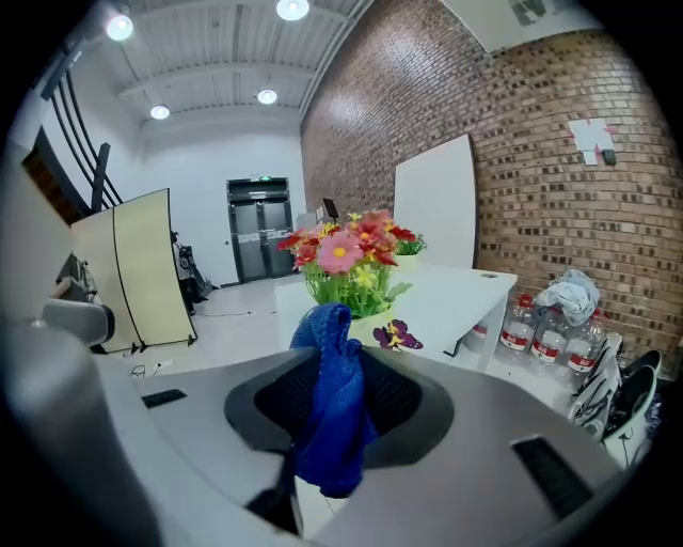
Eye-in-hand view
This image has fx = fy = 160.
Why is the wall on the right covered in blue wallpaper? It isn't; it's a bare brick wall.
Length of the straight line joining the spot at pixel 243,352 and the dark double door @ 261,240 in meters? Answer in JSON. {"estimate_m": 4.02}
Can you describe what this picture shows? A fisheye view of a large white room with a brick wall on one side, where a gripper is in front of a white table with colorful flowers and large plastic bottles stand on the floor to the right.
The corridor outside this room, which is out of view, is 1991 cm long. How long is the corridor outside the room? 1991 cm
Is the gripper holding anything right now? Yes, it appears to be holding a blue cloth.
